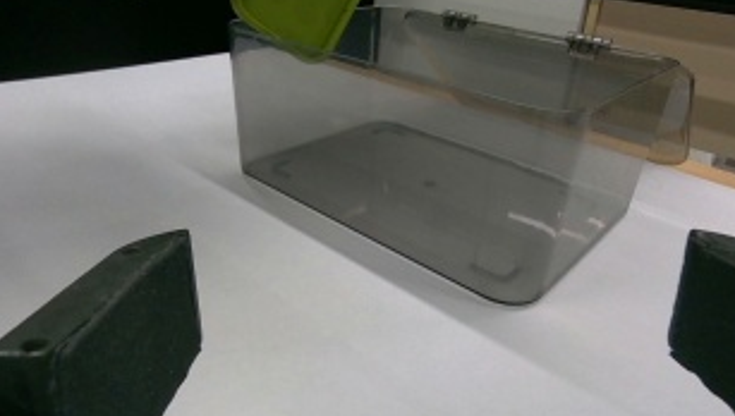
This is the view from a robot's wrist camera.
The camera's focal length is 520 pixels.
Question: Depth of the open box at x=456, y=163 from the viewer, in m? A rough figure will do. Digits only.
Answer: 0.24

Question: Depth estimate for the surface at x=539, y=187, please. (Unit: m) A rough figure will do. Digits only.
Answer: 0.22

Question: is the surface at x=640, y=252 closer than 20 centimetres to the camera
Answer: No

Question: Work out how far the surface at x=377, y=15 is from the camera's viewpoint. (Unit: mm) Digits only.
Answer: 415

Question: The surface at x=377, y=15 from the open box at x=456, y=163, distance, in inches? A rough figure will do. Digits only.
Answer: 9

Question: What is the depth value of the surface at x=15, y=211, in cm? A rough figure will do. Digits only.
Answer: 30

